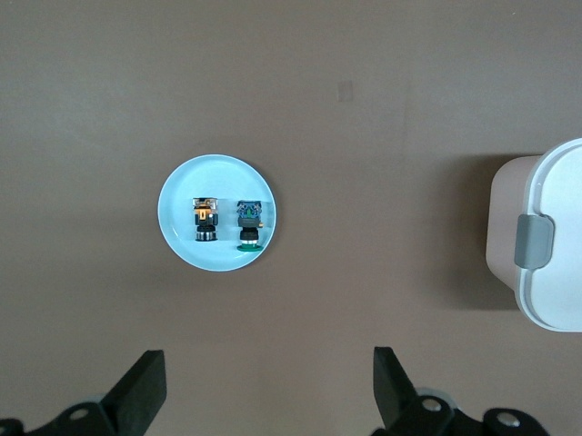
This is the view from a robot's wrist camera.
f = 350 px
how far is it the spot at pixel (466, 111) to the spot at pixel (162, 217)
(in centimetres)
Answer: 50 centimetres
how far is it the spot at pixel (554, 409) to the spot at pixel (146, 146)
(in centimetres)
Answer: 82 centimetres
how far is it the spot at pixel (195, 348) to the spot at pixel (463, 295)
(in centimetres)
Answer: 46 centimetres
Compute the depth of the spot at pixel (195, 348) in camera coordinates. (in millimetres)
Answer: 610 millimetres
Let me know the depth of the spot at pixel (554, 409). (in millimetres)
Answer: 615 millimetres
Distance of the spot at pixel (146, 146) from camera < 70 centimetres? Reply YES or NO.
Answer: YES
